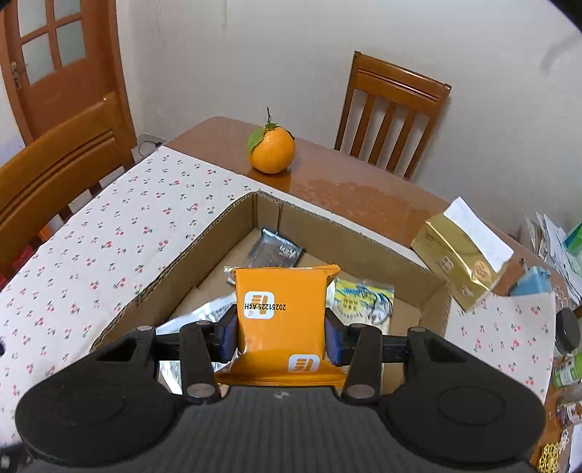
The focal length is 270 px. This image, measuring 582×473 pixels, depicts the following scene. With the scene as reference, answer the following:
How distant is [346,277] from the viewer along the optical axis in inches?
12.47

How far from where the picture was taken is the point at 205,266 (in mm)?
287

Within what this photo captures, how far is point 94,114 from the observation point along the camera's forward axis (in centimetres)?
36.5

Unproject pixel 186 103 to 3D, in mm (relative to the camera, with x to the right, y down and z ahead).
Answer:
(-584, -890, 1412)

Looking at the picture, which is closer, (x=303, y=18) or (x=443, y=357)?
(x=443, y=357)

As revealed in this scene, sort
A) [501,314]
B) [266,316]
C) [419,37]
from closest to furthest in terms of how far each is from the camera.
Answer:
[266,316], [501,314], [419,37]

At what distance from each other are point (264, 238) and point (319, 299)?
0.655 feet

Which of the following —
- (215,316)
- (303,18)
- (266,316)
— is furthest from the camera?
(303,18)

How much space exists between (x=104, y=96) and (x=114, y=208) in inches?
9.30

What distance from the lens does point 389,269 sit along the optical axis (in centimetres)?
28.3

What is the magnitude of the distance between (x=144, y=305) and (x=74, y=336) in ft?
0.459

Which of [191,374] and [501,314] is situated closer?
[191,374]

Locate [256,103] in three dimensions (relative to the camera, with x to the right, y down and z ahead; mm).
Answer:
(-126, -727, 1213)

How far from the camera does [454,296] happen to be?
0.313m

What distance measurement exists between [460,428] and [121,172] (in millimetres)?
612

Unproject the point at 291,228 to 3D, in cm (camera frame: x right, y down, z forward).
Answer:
(1.1, -2.5, 32.0)

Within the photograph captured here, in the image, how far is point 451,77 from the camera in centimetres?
69.8

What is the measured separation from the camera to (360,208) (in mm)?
415

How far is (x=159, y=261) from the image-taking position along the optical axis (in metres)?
0.318

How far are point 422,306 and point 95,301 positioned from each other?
39.8 cm

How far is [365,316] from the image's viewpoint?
26.0 cm

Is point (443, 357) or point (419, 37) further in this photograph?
point (419, 37)

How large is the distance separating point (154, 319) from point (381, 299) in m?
0.234
